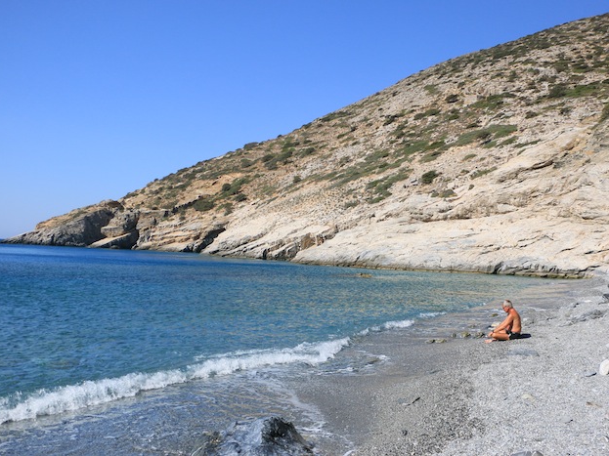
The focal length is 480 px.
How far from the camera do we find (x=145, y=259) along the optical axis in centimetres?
5277

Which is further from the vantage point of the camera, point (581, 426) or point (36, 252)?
point (36, 252)

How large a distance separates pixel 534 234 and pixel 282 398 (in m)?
31.7

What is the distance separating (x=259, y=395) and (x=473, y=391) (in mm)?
3807

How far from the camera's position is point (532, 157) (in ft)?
135

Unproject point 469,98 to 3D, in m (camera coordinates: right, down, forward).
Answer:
(23.52, -18.51, 68.19)

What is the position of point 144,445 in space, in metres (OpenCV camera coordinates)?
(-2.18, 2.97, 6.65)

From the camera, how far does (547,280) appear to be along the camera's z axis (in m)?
30.8

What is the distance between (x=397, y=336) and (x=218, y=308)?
26.9ft

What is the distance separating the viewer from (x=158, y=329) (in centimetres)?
1508

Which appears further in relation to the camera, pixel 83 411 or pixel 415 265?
pixel 415 265

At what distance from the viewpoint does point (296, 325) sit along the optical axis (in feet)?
52.5

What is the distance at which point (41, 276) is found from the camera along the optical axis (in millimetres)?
31000

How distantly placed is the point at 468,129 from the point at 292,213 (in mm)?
23812

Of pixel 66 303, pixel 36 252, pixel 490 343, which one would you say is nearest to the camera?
pixel 490 343

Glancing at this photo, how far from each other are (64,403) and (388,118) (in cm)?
7292

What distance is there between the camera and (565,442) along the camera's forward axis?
17.1 ft

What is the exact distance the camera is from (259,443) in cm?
609

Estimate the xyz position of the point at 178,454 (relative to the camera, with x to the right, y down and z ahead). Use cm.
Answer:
(-165, 298, 639)

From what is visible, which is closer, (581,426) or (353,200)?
(581,426)

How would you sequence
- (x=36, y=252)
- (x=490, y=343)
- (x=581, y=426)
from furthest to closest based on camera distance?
(x=36, y=252) > (x=490, y=343) > (x=581, y=426)

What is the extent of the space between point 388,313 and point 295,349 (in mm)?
6838

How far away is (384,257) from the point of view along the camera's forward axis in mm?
41451
